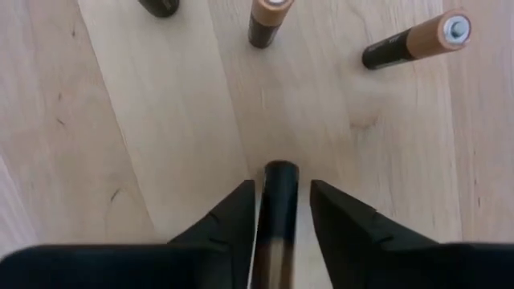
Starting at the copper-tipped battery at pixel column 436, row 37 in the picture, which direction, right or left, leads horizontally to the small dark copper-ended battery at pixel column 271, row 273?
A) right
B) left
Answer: B
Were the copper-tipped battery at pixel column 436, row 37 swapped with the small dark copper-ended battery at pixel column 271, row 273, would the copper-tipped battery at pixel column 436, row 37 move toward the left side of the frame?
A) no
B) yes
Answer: B
